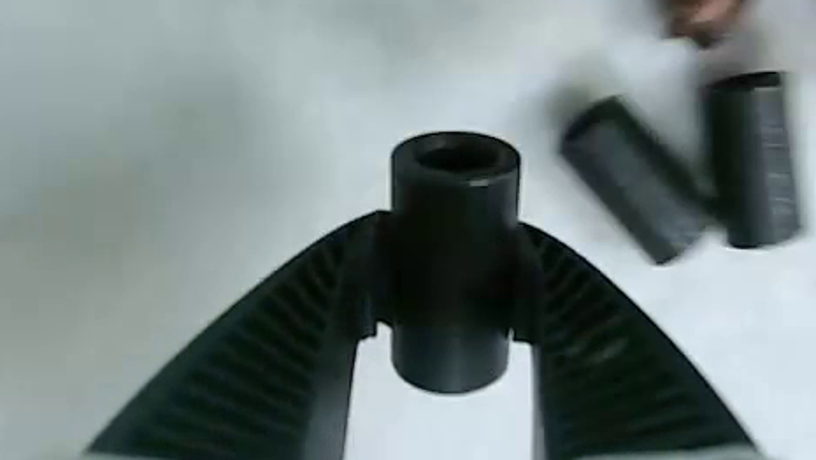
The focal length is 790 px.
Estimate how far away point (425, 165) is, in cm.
12.7
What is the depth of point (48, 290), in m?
0.175
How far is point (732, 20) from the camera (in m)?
0.154
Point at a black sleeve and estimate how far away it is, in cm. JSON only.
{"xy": [455, 192], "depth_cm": 11.4}
